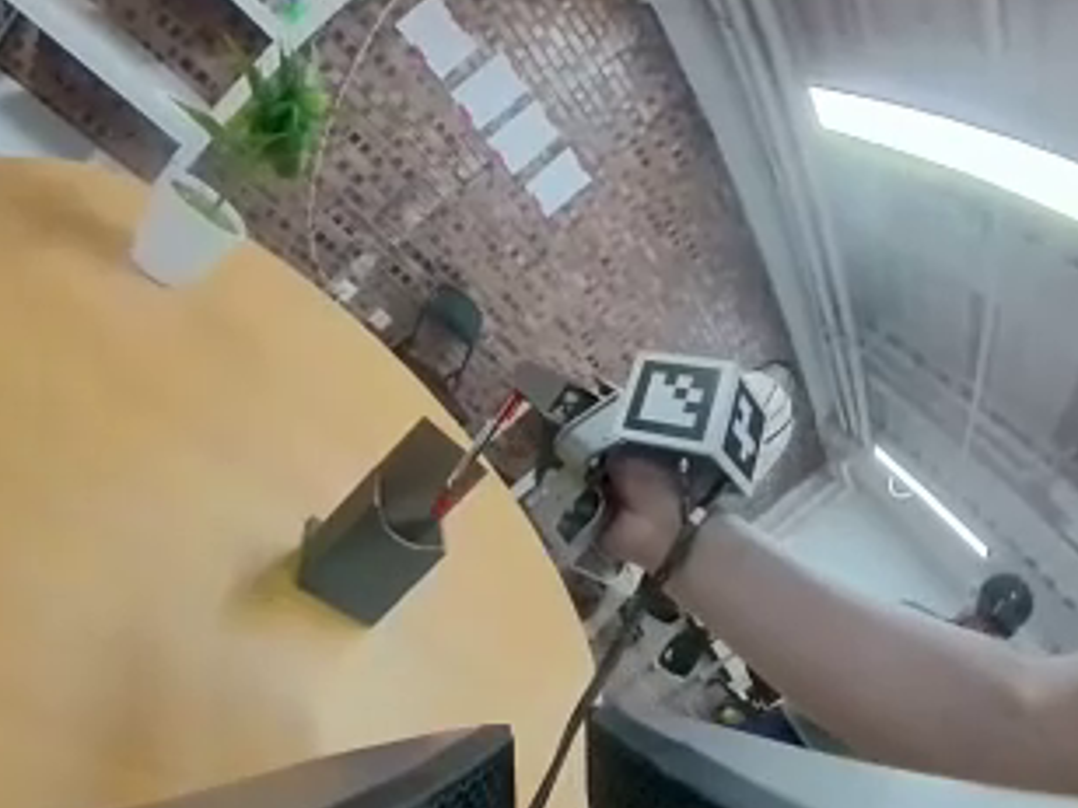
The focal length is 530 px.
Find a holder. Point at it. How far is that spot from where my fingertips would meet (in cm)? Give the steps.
Where the fingertips would meet: pixel (583, 710), depth ≈ 11.0 cm
Holder: pixel (376, 550), depth ≈ 40.9 cm
Forward = object depth - fingertip depth = 40.9 - 11.0 = 29.9 cm
Right of the fingertips ≈ -14.5 cm
Down from the fingertips ≈ 1.3 cm
Straight-line distance = √(forward² + right² + down²) = √(29.9² + (-14.5)² + 1.3²) = 33.3 cm
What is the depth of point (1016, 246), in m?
1.741
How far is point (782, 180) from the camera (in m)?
2.511
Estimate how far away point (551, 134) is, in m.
2.198
